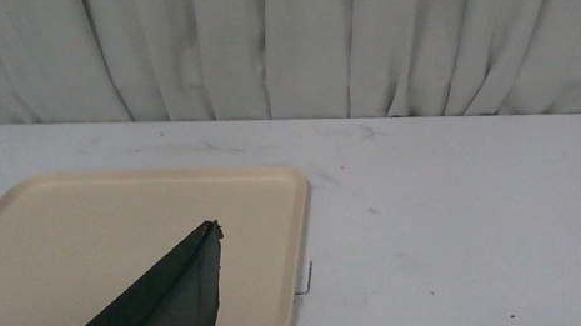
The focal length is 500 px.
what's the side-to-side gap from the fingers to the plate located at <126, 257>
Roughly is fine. left 22 centimetres
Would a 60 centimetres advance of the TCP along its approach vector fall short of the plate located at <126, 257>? no
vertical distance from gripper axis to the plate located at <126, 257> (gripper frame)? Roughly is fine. down 27 centimetres
